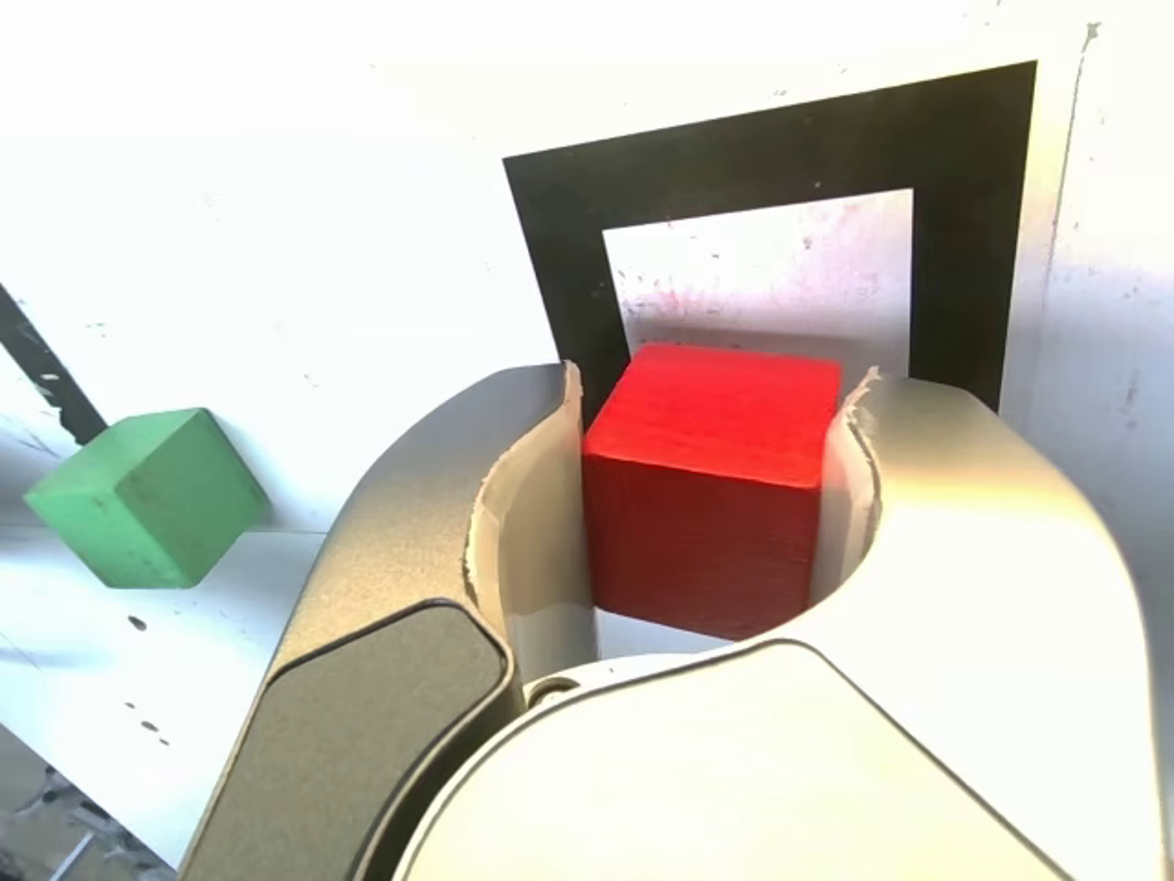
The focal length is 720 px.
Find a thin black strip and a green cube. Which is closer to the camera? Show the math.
Thin black strip: pixel (947, 138), depth ~ 12.7 cm
Green cube: pixel (156, 496), depth ~ 20.7 cm
Comparison: 12.7 < 20.7
Closer to the camera: thin black strip
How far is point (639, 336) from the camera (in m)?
0.168
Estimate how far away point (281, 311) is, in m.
0.192
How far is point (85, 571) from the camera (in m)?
0.313
